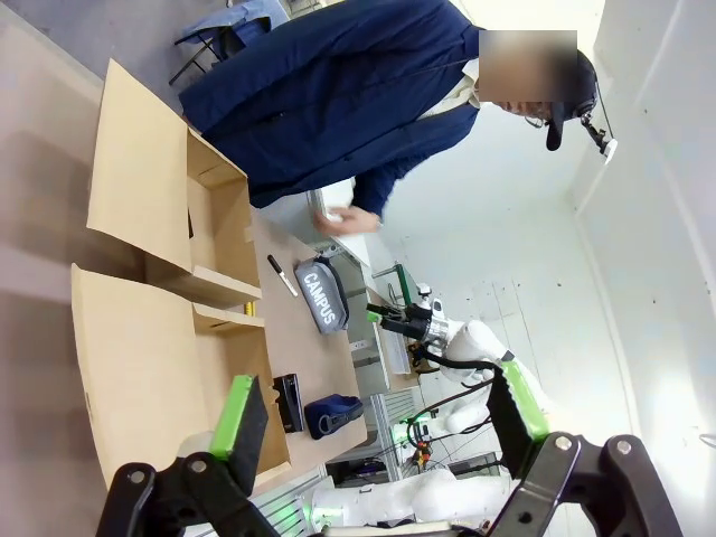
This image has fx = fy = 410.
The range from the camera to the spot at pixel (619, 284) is 3.01 m.
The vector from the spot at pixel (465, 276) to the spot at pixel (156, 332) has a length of 3.57 m.
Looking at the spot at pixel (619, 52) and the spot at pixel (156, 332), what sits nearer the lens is the spot at pixel (156, 332).
